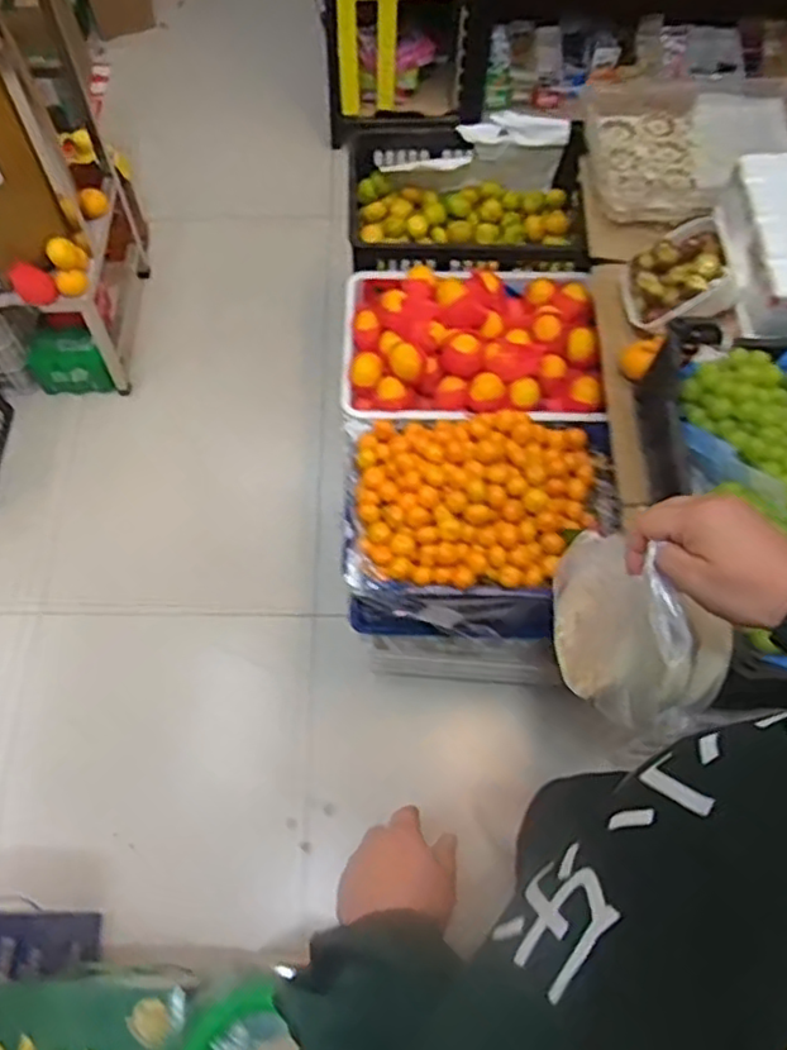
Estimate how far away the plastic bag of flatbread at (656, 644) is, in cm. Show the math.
Endpoints: (620, 533), (622, 751)
Real span ≈ 16.7 cm
Apparent span = √((622 − 620)² + (751 − 533)²) = 218 px
Focal length ≈ 750 px
Distance = focal length × real span / apparent span = 750 × 16.7 / 218 = 57.5 cm
